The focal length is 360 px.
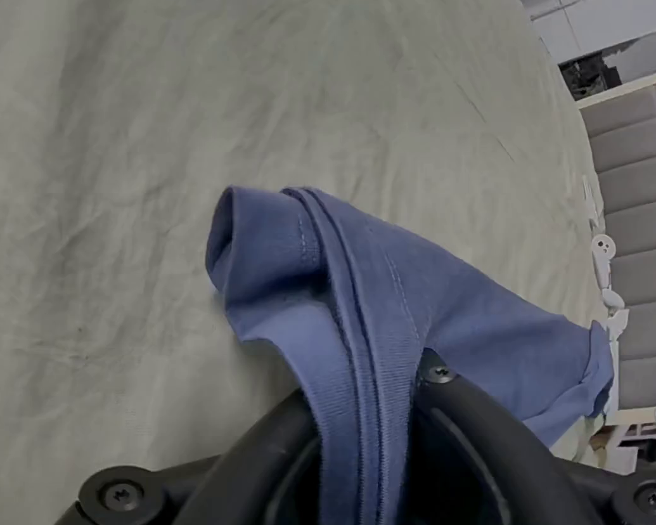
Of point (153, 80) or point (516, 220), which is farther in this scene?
point (516, 220)

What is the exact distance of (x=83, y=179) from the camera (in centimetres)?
9.5

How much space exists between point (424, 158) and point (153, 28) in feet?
0.601

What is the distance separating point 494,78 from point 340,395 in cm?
44.8

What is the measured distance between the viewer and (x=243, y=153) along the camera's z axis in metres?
0.135

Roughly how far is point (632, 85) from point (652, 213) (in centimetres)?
54.2

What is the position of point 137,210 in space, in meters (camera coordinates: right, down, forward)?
(-0.062, -0.014, 0.106)

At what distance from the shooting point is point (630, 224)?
0.860m

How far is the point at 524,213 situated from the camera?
14.49 inches

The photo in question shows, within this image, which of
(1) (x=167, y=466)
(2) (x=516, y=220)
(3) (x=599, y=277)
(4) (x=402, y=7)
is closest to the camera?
(1) (x=167, y=466)

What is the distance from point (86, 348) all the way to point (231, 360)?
48 millimetres

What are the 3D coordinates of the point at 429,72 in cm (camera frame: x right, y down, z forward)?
(7.9, -15.2, 25.3)

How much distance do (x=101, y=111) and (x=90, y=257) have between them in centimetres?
4.6

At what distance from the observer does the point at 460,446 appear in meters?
0.069

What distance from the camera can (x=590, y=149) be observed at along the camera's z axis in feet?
3.385

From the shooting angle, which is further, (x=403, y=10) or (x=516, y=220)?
(x=516, y=220)

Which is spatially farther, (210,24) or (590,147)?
(590,147)

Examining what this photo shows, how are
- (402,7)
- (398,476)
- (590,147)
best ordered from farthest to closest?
(590,147) > (402,7) > (398,476)

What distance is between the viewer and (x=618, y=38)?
1.745 m

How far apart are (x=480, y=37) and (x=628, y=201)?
0.921 meters

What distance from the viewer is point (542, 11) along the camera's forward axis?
8.277ft

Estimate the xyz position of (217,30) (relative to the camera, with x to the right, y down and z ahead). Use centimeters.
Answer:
(-5.1, -9.4, 12.7)

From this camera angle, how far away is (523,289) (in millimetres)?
337
